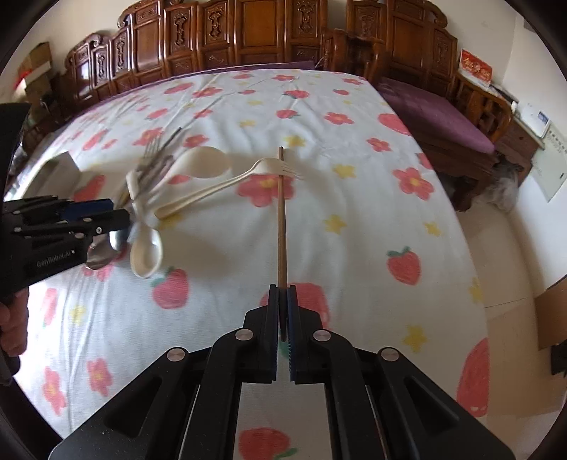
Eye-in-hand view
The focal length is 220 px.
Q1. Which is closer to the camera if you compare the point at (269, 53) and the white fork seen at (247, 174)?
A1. white fork seen at (247, 174)

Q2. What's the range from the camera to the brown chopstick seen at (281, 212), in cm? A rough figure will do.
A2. 19

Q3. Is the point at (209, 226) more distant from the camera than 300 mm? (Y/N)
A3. N

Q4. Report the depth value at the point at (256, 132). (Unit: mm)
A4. 265

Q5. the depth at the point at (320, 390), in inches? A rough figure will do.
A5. 5

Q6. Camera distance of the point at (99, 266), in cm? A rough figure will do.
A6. 14

